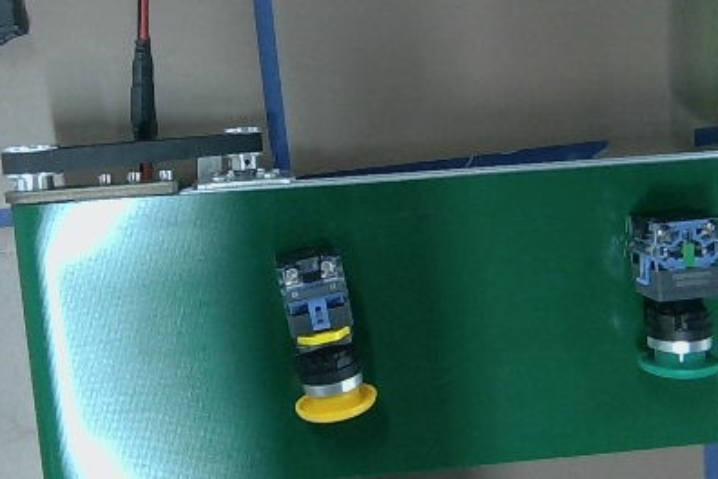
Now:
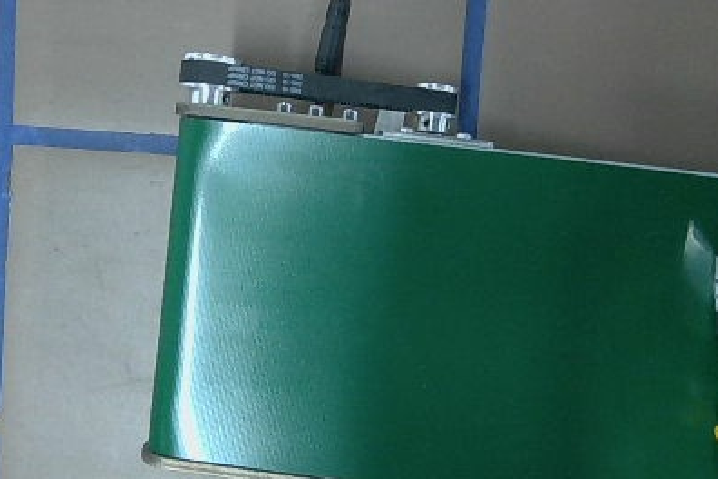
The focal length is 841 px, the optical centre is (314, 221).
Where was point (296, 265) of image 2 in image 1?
[145, 317]
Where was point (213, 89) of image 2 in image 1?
[35, 177]
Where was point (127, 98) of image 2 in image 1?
out of view
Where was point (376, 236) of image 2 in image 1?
[210, 278]
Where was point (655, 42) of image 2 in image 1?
[428, 48]
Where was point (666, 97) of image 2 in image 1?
[445, 94]
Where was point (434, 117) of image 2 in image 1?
[244, 157]
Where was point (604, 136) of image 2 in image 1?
[400, 138]
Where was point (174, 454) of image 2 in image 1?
out of view
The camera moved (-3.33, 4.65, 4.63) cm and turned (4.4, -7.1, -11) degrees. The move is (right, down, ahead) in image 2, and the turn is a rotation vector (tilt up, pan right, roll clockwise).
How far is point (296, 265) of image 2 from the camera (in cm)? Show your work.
Match in image 1: (145, 317)
Lens distortion: small
Without the rotation = (145, 317) rotated by (-4.4, 7.1, 11) degrees = (228, 356)
Disparity in y = 356 - 265 = 91 px
Pixels from centre = 356 - 221 = 135 px
Depth = (focal length * move down - pixels from centre * move ahead) / disparity = (841 * 4.65 - 135 * 4.63) / 91 = (3910.65 - 625.05) / 91 = 3285.6 / 91 = 36.1 cm
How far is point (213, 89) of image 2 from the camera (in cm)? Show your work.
Match in image 1: (35, 177)
Lens distortion: small
Without the rotation = (35, 177) rotated by (-4.4, 7.1, 11) degrees = (154, 201)
Disparity in y = 201 - 89 = 112 px
Pixels from centre = 201 - 221 = -20 px
Depth = (focal length * move down - pixels from centre * move ahead) / disparity = (841 * 4.65 - (-20) * 4.63) / 112 = (3910.65 - (-92.6)) / 112 = 4003.25 / 112 = 35.7 cm
